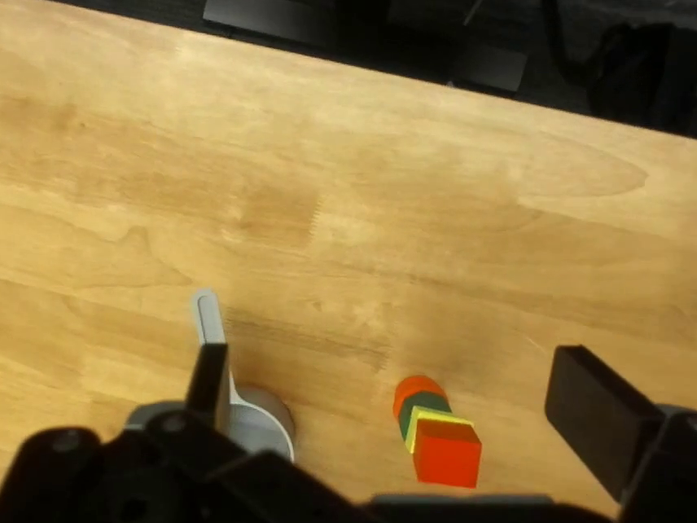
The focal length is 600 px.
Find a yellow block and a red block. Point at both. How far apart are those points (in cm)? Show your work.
Yellow block: at (420, 414), depth: about 37.2 cm
Red block: at (445, 457), depth: about 33.9 cm
Offset in the image plane: about 1.9 cm
Depth offset = 37.2 - 33.9 = 3.3 cm
Straight-line distance = sqrt(offset in the image plane^2 + depth offset^2) = sqrt(1.9^2 + 3.3^2) = 3.8 cm
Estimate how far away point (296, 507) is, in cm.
8.6
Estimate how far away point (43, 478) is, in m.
0.098
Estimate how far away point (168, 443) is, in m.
0.109
